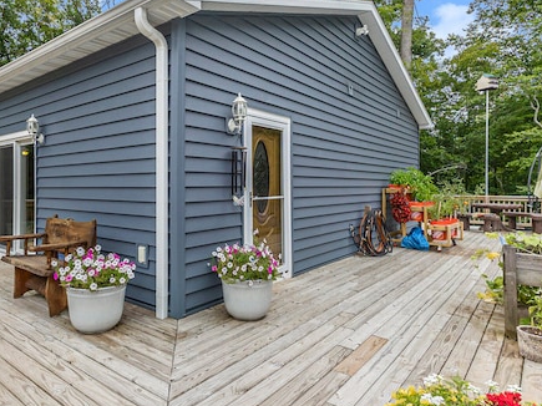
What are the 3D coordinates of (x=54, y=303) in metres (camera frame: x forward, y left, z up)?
(2.96, 1.95, -0.90)

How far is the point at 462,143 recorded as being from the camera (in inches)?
538

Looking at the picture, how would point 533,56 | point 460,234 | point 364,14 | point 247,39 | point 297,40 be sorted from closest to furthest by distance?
point 247,39 < point 297,40 < point 364,14 < point 460,234 < point 533,56

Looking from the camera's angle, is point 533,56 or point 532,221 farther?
point 533,56

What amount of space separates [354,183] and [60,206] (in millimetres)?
4532

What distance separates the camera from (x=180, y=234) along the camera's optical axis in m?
2.97

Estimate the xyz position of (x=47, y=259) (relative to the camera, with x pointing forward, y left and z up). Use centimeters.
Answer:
(294, 201, -51)

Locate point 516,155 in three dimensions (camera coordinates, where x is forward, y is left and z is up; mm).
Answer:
(12622, -7863, 1604)

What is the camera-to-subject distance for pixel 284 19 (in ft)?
14.3

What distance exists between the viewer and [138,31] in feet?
9.97

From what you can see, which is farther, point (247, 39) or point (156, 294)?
point (247, 39)

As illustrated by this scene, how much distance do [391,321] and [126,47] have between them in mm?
3546

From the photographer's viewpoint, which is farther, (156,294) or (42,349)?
(156,294)

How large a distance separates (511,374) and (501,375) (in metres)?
0.07

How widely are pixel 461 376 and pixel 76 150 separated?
13.6 feet

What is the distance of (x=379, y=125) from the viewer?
728 centimetres

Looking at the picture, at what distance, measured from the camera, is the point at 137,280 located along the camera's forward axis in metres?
3.27

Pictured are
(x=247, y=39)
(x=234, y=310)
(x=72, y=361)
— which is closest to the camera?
(x=72, y=361)

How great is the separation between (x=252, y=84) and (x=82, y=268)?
2.50 m

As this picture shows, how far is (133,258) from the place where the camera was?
3290 mm

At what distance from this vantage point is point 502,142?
12.9 meters

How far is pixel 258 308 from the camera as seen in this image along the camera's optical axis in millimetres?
3058

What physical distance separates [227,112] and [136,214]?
134cm
